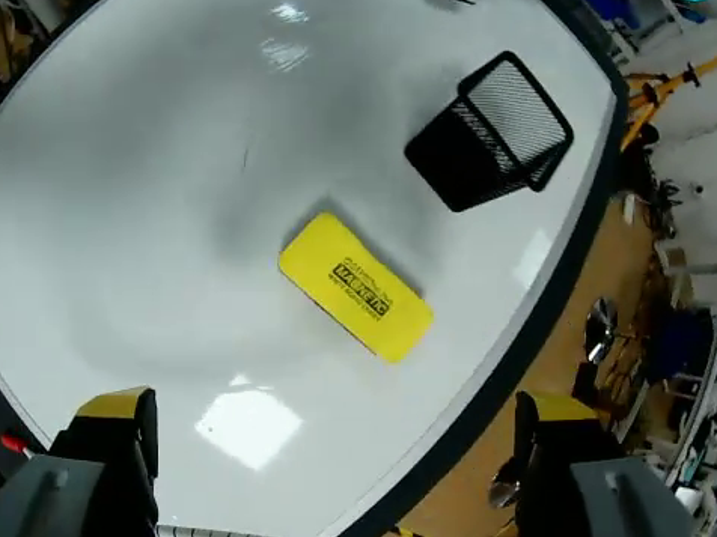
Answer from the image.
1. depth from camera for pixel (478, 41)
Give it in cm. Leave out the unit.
27.3
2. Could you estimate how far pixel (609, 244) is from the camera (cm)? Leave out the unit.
31.5
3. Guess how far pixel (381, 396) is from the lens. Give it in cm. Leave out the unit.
23.7
